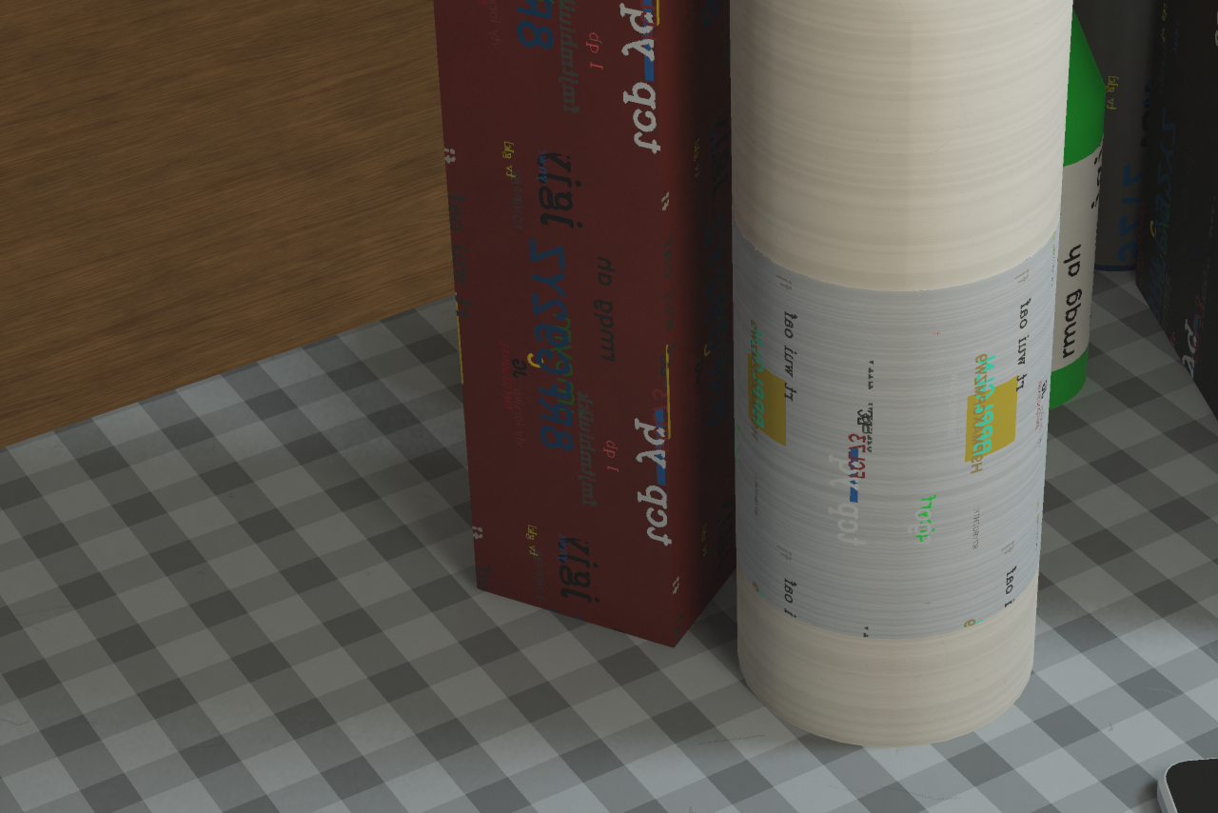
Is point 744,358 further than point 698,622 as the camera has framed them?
No

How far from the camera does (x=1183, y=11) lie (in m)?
0.97

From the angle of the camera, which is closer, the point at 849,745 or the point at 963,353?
the point at 963,353

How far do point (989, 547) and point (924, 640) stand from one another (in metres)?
0.03

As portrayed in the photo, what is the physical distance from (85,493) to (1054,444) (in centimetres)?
31.6

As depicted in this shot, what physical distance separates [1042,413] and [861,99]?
5.01 inches

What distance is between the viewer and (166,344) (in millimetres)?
2253

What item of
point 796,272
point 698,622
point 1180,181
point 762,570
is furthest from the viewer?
point 1180,181

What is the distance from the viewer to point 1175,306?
101.6cm

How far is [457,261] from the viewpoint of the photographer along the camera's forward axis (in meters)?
0.86

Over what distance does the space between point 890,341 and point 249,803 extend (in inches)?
8.99

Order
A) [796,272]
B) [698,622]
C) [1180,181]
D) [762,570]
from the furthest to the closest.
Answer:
[1180,181]
[698,622]
[762,570]
[796,272]

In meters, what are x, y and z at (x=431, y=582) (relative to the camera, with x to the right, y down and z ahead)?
(-0.055, 0.054, 0.932)

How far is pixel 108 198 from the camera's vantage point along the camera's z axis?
95.80 inches

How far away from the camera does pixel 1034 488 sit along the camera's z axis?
838mm

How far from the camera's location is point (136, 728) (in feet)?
2.88

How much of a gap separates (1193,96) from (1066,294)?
0.08 m

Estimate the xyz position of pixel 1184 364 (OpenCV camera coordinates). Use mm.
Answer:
(194, -14, 1014)

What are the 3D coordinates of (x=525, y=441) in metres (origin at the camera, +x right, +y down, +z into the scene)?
(-0.024, 0.010, 0.884)

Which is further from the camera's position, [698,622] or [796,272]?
[698,622]

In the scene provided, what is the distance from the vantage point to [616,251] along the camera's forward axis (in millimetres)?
829

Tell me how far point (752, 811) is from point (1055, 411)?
0.22m

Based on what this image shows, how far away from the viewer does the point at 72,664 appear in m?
0.91
